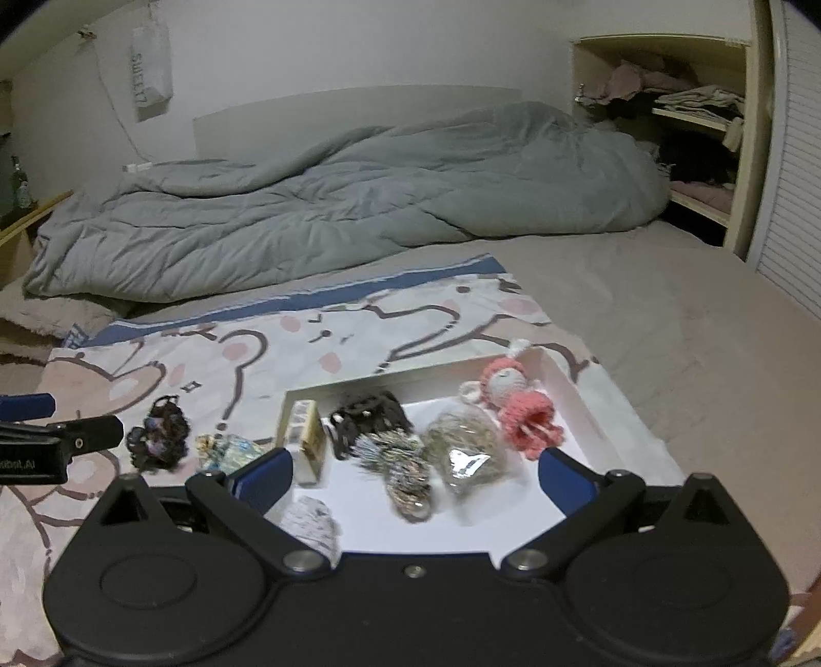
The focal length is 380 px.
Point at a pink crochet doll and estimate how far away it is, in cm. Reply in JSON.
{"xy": [526, 411], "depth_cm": 35.4}
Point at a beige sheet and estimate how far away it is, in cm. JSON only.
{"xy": [717, 359], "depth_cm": 47.6}
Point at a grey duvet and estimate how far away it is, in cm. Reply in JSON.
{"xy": [169, 232], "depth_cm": 73.3}
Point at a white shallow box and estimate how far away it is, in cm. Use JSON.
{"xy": [511, 510], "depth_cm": 32.6}
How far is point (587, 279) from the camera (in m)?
0.692
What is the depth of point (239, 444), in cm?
37.9
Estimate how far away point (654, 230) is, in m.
0.881
